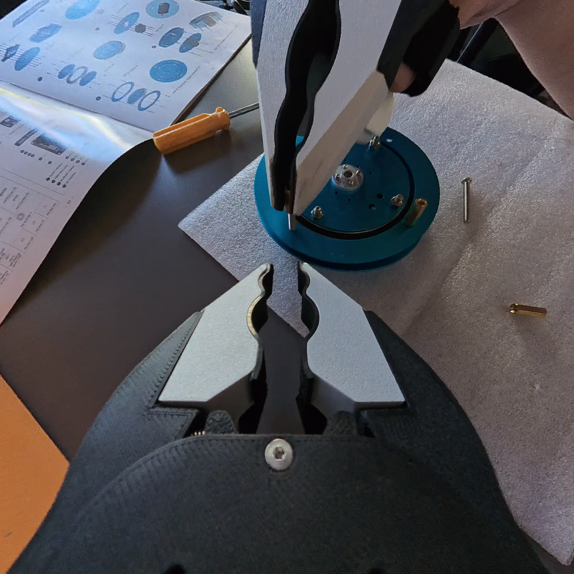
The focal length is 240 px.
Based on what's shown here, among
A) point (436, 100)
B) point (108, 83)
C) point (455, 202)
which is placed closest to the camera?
point (455, 202)

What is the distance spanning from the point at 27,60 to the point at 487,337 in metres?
0.512

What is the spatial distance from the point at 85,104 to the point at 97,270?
0.640 feet

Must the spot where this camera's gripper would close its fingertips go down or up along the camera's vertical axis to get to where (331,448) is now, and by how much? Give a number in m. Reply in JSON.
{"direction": "down", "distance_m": 0.049}

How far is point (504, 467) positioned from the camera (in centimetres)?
12.0

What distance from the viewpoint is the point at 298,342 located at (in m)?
0.151

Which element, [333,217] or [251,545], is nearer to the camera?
[251,545]

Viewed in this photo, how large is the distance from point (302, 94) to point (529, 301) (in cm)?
17.7

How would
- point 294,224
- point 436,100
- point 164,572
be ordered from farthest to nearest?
point 436,100 > point 294,224 > point 164,572

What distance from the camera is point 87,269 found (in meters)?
0.181

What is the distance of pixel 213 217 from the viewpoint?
0.618ft

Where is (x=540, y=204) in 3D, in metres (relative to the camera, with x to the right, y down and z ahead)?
(0.180, -0.058, 0.171)

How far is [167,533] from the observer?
41 mm

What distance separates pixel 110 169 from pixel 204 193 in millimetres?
96

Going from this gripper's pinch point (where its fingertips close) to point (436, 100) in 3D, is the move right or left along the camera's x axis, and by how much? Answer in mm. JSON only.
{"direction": "right", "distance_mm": 135}

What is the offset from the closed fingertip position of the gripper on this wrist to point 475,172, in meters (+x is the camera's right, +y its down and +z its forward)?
(0.146, -0.073, 0.032)

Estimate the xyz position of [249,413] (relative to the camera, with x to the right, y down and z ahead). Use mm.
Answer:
(-22, 72, 138)

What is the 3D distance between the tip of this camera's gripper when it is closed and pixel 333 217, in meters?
0.041

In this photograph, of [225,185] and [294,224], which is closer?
[294,224]

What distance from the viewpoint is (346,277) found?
16.2 centimetres

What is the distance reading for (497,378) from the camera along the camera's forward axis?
13.5 cm

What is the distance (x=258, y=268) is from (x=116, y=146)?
0.190 m

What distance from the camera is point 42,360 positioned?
0.158 metres

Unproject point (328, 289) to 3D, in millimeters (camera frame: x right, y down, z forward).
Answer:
(18, 1, 108)

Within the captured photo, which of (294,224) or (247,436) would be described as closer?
(247,436)

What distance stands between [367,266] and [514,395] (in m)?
0.105

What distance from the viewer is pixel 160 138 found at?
20.7 centimetres
